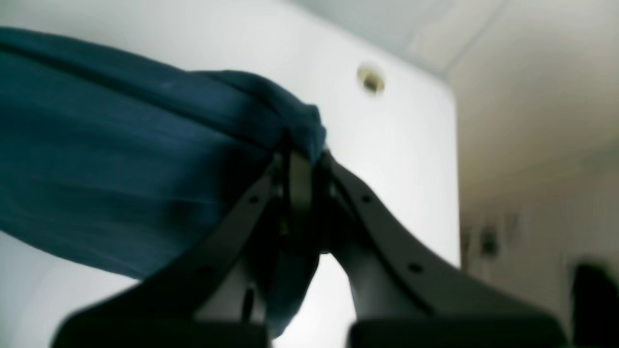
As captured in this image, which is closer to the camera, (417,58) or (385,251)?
(385,251)

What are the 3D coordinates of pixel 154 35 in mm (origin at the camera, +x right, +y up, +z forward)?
(-229, 206, 390)

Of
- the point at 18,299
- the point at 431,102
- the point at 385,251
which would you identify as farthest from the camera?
the point at 431,102

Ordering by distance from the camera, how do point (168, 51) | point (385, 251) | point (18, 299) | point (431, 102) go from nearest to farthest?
point (385, 251), point (18, 299), point (168, 51), point (431, 102)

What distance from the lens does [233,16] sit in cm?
45.4

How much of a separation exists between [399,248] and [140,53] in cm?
44.9

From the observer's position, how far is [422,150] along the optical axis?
0.537 m

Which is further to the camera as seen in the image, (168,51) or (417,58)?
(417,58)

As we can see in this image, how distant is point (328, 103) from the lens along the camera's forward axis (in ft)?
1.571

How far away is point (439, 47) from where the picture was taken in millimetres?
563

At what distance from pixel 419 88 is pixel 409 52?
0.265 ft

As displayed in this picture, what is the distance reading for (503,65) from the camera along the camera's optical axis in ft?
1.897

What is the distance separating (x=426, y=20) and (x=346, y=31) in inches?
6.10

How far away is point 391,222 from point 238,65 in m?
0.427

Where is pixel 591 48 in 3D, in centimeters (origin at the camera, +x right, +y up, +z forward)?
(55.8, 24.9, 51.2)

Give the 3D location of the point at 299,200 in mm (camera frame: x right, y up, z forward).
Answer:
(-4, -10, 96)

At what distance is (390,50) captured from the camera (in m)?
0.582

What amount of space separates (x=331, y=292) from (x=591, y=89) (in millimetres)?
748

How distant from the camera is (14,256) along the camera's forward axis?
0.865ft

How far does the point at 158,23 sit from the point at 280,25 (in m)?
0.202

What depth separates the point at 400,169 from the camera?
1.644 ft

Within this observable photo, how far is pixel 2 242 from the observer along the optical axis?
262mm

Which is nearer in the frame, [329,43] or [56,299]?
[56,299]
